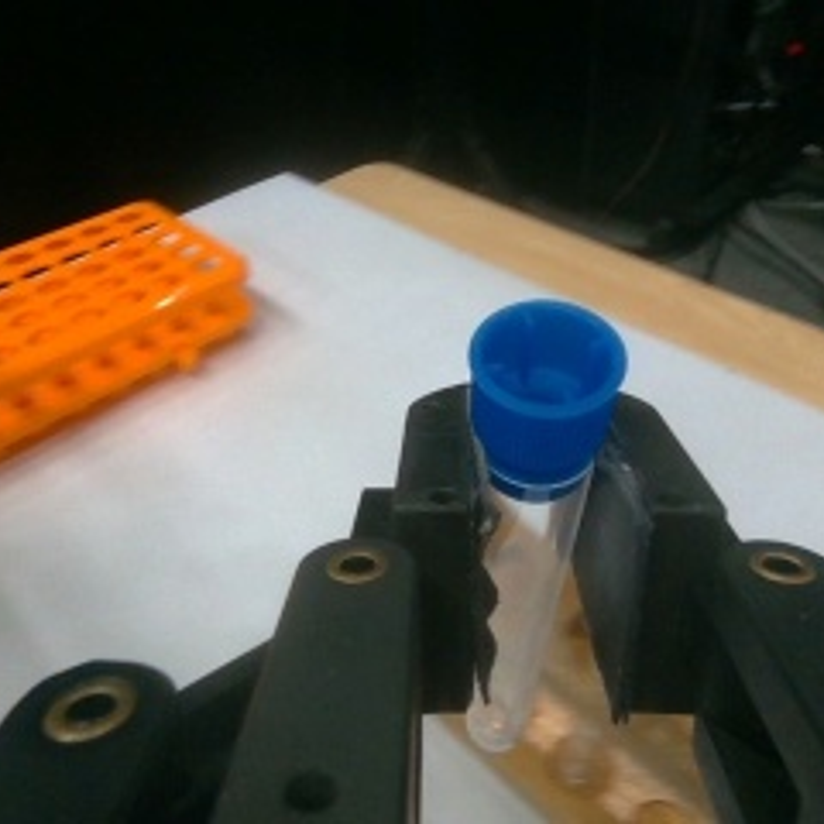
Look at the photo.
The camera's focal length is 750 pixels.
Should a planner that only sees the left half of the picture be able to grasp the blue cap at (x=547, y=351)?
no
Which way should the blue cap at (x=547, y=351) be pushed to move it toward the nearest side edge of the photo, right or left?
right
